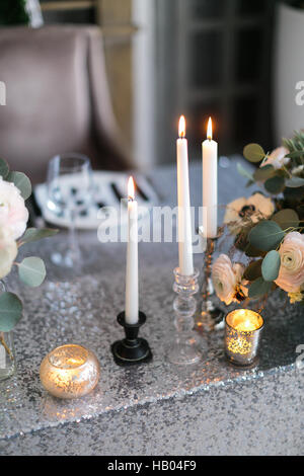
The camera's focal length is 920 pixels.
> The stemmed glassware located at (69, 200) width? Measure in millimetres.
About 76 mm
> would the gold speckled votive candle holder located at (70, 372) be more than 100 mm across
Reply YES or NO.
NO
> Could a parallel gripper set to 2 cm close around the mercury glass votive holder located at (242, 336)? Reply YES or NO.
NO
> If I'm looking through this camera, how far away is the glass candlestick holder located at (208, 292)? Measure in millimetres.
About 1354 mm
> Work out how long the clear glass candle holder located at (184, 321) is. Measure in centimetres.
About 13.4 cm
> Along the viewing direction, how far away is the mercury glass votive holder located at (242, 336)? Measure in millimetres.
About 1227 mm
